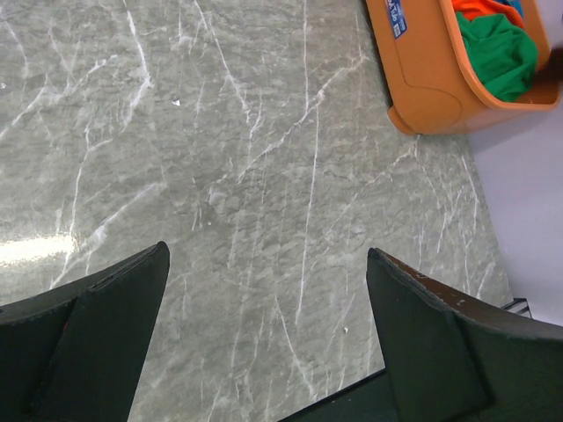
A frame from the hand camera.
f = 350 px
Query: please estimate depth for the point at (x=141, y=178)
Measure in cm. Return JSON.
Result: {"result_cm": 39.7}
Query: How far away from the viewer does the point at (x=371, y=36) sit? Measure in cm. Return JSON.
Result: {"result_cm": 63.8}
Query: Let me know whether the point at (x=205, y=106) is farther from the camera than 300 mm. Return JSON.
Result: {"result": true}
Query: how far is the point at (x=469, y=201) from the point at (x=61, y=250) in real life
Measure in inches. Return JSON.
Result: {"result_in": 27.2}
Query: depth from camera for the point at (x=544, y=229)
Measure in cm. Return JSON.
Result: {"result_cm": 65.2}
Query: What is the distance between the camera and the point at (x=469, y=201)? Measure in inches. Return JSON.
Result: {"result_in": 26.9}
